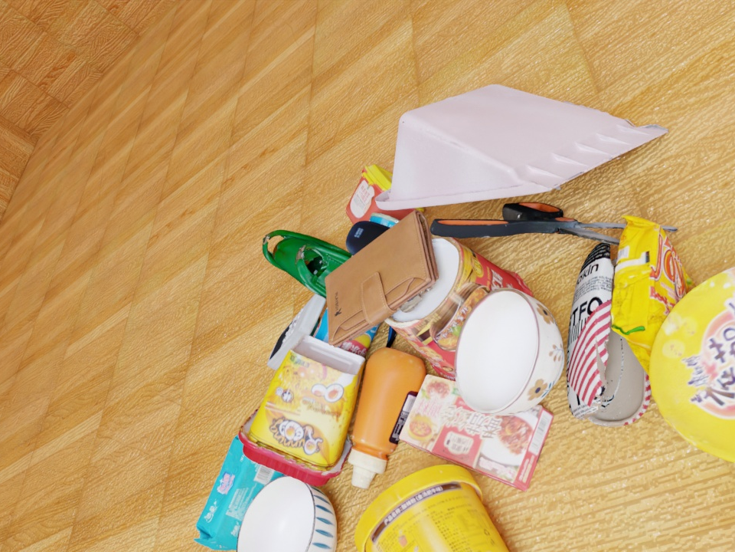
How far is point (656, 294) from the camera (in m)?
0.530
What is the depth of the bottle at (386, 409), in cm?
75.1
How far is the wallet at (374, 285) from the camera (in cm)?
71.1
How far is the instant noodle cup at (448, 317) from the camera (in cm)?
73.1
